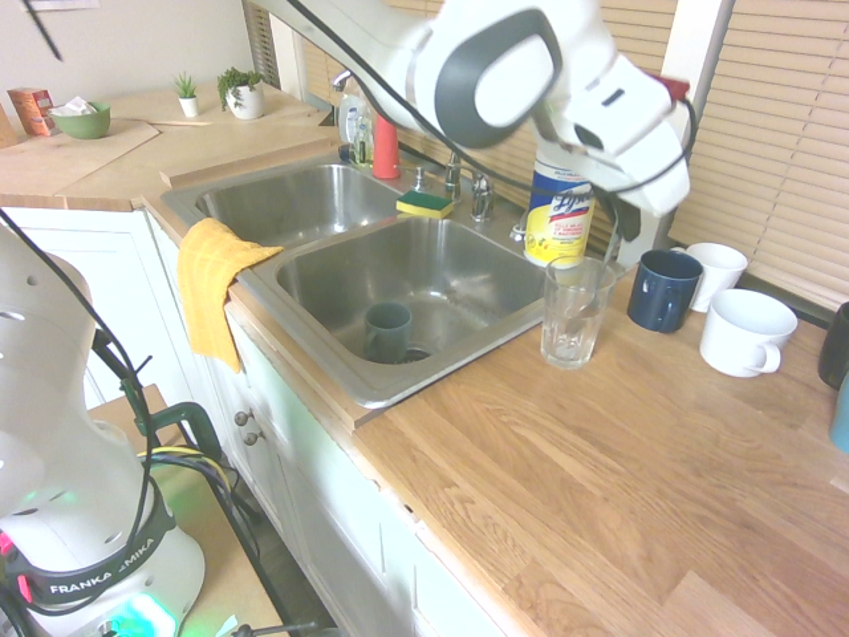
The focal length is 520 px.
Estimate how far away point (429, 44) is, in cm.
38.2
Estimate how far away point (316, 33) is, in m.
0.415
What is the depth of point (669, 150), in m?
0.422
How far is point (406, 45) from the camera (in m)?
0.411
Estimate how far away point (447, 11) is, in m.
0.378
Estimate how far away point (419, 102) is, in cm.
39.9
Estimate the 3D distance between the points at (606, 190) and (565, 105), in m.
0.128
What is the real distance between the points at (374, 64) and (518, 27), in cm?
13.8
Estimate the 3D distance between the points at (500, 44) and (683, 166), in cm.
19.0
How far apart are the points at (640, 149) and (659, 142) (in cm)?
1.6
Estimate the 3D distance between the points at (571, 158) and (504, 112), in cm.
18.1
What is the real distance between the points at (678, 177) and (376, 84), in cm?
26.9
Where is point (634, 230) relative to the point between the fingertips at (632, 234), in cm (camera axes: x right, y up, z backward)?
-0.3, 0.2, 1.5
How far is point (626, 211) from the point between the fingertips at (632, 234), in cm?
5.1
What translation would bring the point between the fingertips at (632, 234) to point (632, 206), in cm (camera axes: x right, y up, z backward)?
-1.8, 2.2, 4.4
